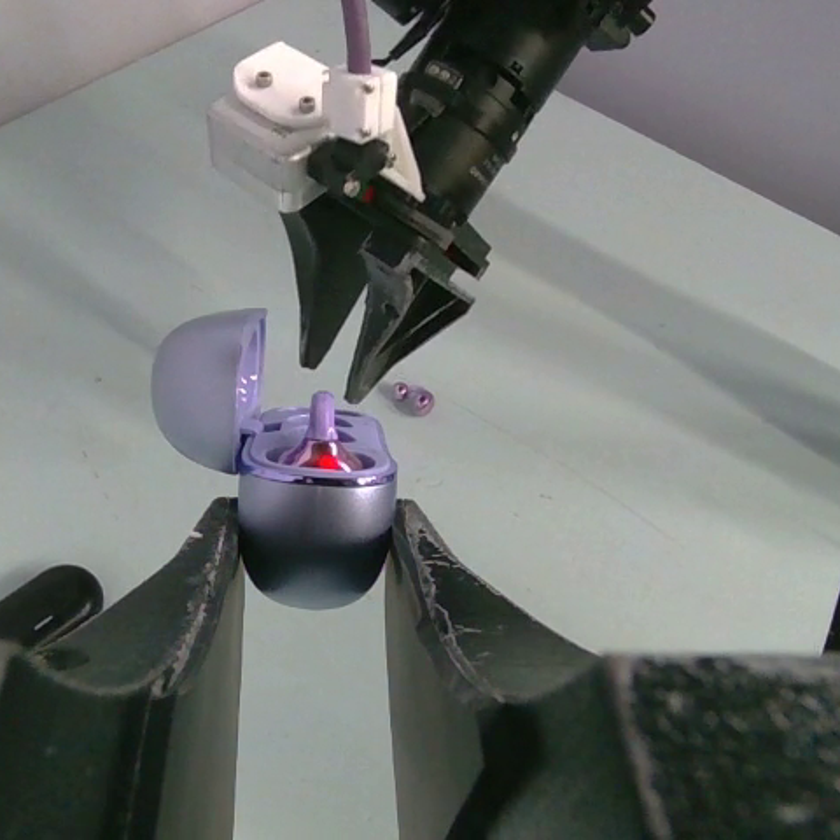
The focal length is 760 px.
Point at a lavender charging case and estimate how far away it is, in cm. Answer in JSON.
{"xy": [314, 511], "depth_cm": 12.0}
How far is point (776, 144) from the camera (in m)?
0.744
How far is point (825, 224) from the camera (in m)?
0.763
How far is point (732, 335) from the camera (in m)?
0.601
